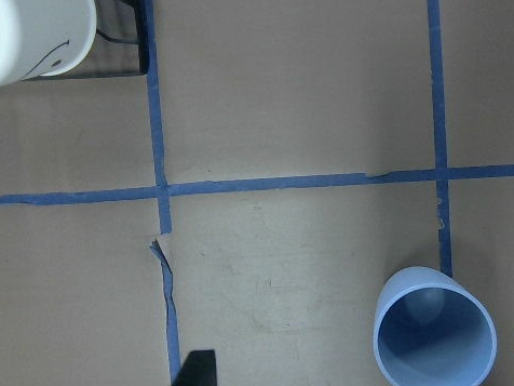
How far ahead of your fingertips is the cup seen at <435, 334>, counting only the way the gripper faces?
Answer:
24.3 cm in the pointing direction.
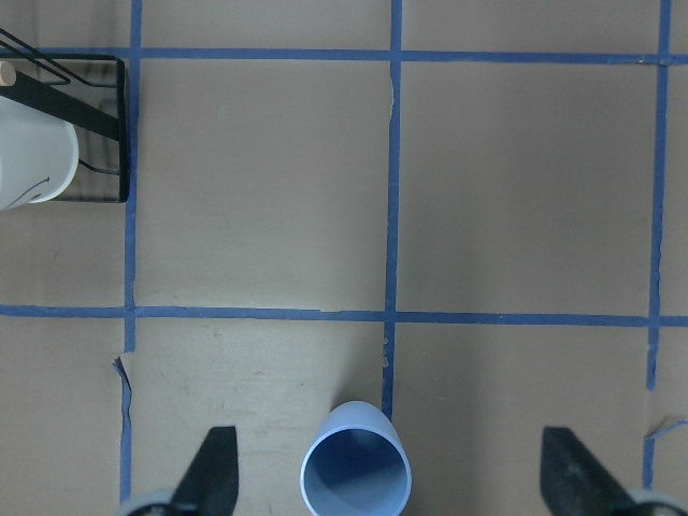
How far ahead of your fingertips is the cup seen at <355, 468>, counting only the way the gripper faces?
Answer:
26.6 cm in the pointing direction.
